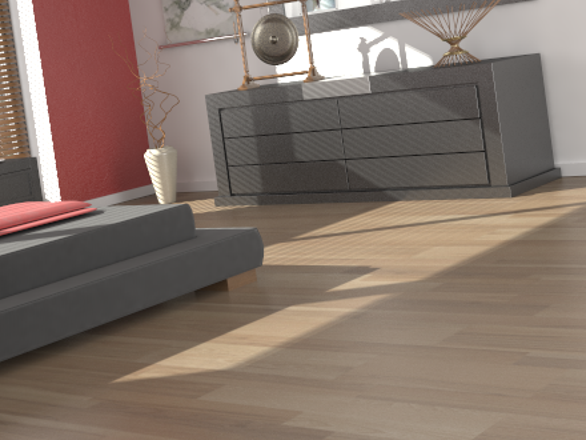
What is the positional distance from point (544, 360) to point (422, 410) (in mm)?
404

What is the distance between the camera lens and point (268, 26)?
6242 millimetres

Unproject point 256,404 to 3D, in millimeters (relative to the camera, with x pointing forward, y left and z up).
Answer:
(2776, 87, -422)

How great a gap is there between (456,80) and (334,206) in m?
0.88

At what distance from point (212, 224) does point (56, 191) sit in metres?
1.47

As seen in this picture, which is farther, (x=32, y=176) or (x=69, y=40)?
(x=69, y=40)

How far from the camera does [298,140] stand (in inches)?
237

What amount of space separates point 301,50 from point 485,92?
1.52 m

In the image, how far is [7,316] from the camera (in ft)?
10.8

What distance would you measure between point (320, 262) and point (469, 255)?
0.56 meters

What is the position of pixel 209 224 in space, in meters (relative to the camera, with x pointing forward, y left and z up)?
(5.76, 0.41, -0.02)

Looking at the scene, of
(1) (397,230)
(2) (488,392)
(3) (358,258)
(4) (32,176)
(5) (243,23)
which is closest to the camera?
(2) (488,392)

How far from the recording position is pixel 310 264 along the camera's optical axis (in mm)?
4395

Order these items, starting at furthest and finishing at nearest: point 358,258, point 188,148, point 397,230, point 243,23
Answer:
point 188,148 → point 243,23 → point 397,230 → point 358,258

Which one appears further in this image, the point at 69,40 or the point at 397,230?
the point at 69,40

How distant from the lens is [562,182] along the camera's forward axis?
564cm

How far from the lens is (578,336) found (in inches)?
119

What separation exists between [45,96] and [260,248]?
296cm

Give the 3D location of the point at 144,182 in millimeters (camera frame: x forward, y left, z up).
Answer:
(7379, 931, 236)

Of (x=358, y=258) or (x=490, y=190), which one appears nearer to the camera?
(x=358, y=258)

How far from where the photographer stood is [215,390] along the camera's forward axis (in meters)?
2.94

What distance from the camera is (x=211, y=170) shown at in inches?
281

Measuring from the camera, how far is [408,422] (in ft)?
8.30
